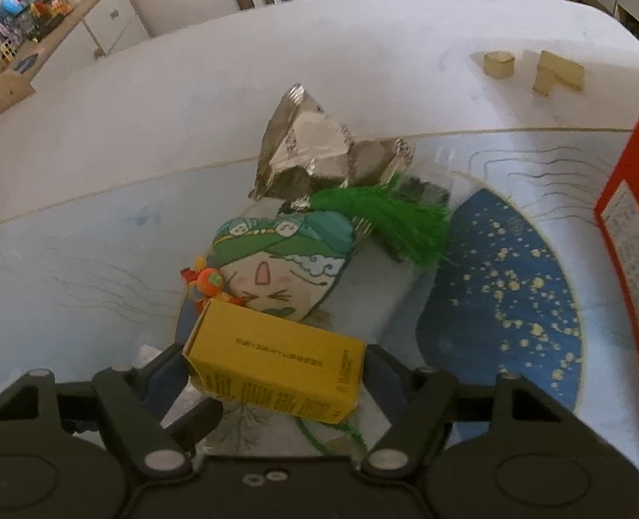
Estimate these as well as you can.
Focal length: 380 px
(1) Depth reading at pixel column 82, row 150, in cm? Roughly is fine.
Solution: 35 centimetres
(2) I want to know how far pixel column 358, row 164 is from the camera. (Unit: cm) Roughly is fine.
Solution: 22 centimetres
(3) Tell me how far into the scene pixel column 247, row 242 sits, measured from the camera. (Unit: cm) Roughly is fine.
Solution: 20 centimetres
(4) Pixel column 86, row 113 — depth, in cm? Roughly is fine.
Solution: 40 centimetres
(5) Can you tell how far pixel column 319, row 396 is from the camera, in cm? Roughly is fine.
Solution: 12 centimetres
